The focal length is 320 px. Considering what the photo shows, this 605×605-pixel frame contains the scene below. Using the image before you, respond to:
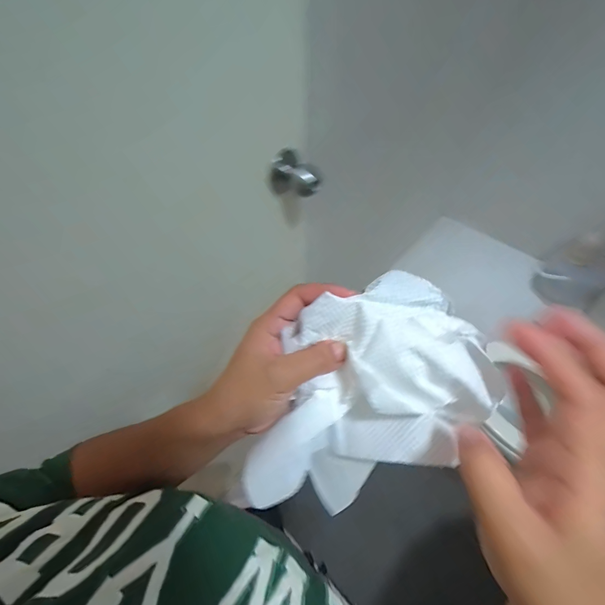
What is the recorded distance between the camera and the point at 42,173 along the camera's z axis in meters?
0.205

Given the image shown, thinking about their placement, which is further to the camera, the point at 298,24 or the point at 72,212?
the point at 298,24

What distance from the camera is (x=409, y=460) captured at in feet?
0.678

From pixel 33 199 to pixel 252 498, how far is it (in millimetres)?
268

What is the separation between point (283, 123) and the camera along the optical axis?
1.793 feet

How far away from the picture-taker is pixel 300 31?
0.427 metres

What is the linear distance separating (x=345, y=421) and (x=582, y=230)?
2.072 meters

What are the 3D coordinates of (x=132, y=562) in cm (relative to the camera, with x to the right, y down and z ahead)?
(-9.8, 15.0, 18.7)

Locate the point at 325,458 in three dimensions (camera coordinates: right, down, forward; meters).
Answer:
(0.018, 0.126, 0.261)

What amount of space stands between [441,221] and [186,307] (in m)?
1.779

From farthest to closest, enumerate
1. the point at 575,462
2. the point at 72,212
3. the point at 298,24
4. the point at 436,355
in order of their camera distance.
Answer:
the point at 298,24, the point at 72,212, the point at 436,355, the point at 575,462

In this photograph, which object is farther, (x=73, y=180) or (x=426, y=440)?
(x=73, y=180)

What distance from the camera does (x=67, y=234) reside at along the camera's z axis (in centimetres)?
30.0

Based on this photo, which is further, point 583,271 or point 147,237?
point 583,271

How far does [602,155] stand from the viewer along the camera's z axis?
1.528 m

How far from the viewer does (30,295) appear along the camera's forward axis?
36.0 centimetres

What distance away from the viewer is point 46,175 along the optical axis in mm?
209

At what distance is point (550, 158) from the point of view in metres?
1.614

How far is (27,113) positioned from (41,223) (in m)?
0.173

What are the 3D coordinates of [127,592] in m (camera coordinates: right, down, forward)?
(-0.096, 0.158, 0.177)

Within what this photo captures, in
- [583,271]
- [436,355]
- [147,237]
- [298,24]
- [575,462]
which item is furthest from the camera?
[583,271]

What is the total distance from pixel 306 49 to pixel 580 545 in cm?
57.6

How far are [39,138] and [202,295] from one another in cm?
37.4
